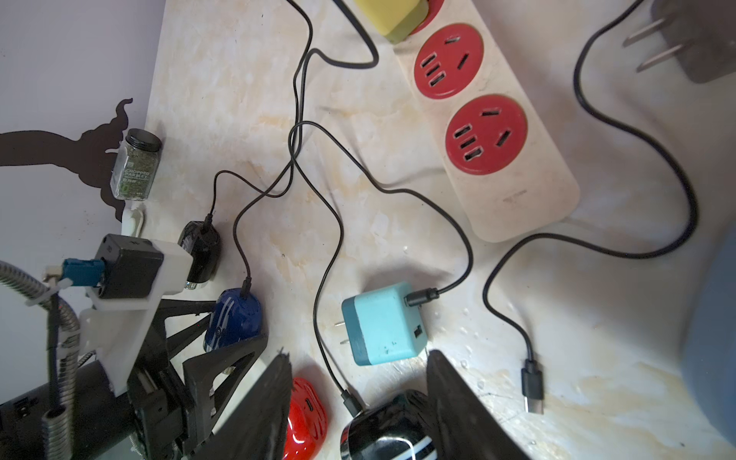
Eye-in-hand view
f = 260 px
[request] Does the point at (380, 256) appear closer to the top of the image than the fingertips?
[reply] yes
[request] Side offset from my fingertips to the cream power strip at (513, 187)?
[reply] 7 centimeters to the right
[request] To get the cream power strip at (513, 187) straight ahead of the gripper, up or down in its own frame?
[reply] up
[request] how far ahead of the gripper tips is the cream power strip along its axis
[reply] 5 centimeters
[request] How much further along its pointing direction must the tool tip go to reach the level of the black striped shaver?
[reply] 2 centimeters
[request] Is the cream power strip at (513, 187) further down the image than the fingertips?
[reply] no
